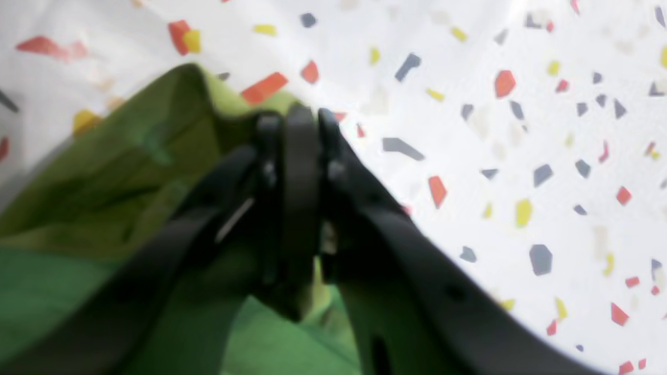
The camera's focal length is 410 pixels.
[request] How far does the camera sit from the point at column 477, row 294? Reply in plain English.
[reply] The point at column 477, row 294 sits 2.7 inches from the camera.
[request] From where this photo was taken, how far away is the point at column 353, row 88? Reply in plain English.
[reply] The camera is separated from the point at column 353, row 88 by 6.5 inches.
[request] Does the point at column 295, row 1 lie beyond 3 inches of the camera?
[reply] Yes.
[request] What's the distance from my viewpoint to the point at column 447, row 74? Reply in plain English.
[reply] The estimated depth of the point at column 447, row 74 from the camera is 7.1 inches.
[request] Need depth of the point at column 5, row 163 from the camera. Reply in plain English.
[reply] As far as I can tell, the point at column 5, row 163 is 4.9 inches from the camera.
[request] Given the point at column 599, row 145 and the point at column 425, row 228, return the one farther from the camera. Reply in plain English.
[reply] Seen from the camera, of the point at column 599, row 145 and the point at column 425, row 228 the further one is the point at column 599, row 145.
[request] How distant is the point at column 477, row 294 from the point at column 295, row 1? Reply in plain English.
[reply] The distance from the point at column 295, row 1 to the point at column 477, row 294 is 5.1 inches.
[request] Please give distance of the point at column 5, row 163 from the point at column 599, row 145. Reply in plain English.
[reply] The point at column 5, row 163 and the point at column 599, row 145 sit about 10.0 inches from each other.
